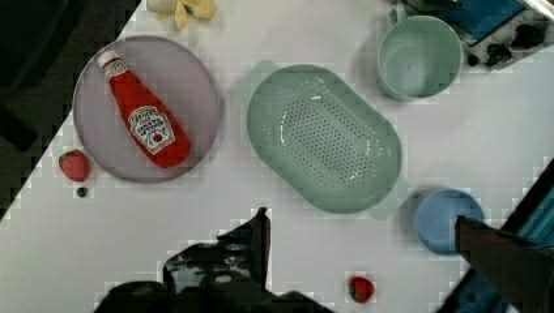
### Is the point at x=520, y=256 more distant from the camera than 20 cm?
no

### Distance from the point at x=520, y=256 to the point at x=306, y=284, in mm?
564

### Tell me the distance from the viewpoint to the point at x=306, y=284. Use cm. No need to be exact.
66

